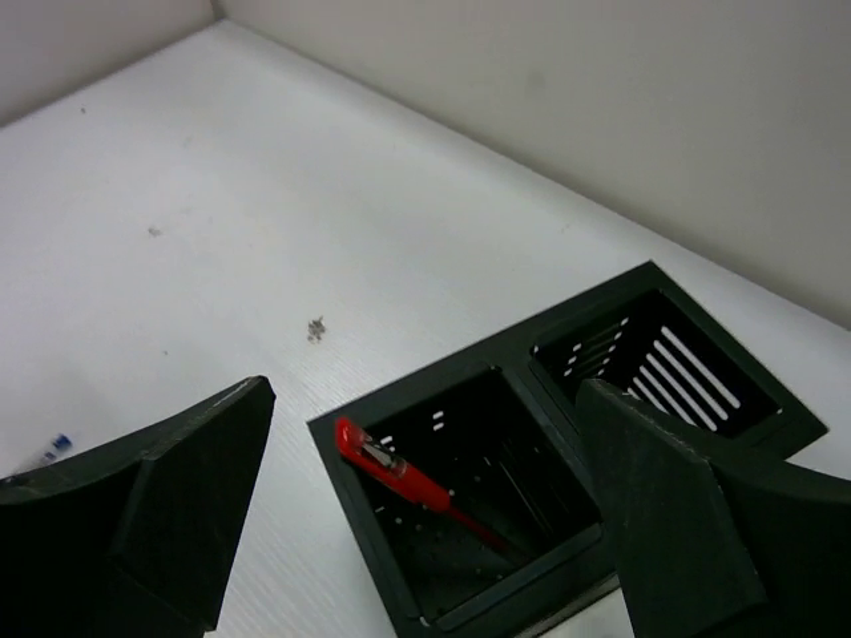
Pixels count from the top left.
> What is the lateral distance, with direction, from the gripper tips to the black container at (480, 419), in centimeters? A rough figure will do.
3 cm to the right.
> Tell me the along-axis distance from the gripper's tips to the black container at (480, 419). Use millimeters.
Approximately 52 mm.
